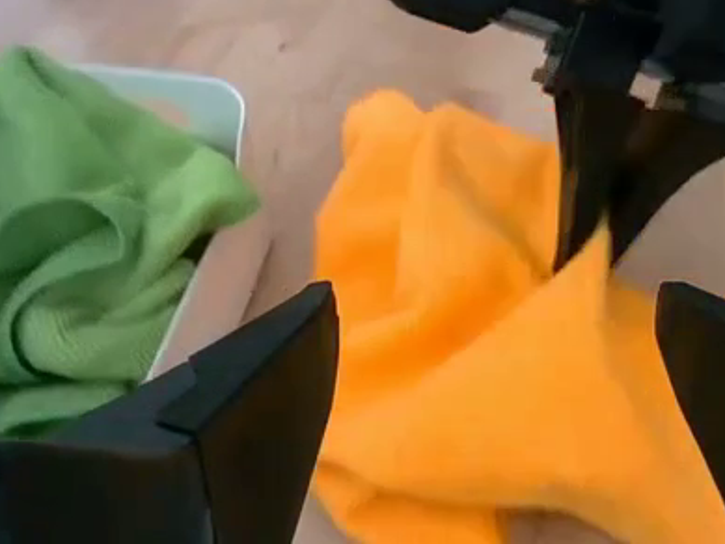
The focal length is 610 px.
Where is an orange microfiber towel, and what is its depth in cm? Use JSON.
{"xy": [504, 410], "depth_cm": 21.8}
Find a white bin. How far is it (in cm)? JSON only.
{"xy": [205, 103], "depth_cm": 25.9}
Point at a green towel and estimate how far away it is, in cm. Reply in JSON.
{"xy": [32, 202], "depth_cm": 20.6}
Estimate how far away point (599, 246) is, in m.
0.23
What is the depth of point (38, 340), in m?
0.20
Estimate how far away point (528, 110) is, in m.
0.36
